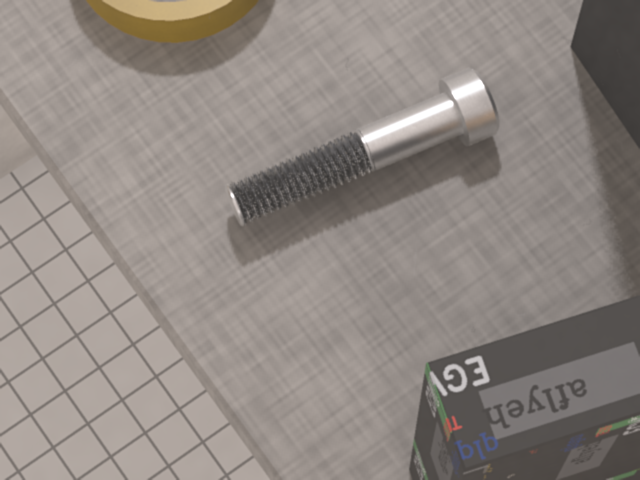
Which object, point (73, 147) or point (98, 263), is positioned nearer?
point (73, 147)

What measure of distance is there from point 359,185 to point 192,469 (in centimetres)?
92.0

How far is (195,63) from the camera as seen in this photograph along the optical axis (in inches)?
34.17

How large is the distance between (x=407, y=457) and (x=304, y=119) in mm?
155

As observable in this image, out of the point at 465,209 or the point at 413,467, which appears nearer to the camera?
the point at 413,467

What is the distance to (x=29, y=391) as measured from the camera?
1756mm

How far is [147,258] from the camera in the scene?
2.758 ft

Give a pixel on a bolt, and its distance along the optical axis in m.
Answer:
[372, 147], 0.828 m

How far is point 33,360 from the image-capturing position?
5.789ft

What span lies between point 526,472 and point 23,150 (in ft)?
3.891

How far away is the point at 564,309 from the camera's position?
2.728 ft

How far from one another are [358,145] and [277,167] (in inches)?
1.39

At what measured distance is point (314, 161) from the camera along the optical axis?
828 millimetres

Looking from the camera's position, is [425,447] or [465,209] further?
[465,209]

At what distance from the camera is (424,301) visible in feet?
2.734

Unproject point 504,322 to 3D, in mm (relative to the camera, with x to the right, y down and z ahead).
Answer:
(78, 35, 830)

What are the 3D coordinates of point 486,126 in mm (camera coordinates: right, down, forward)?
(70, -48, 833)

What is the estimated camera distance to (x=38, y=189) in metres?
1.814
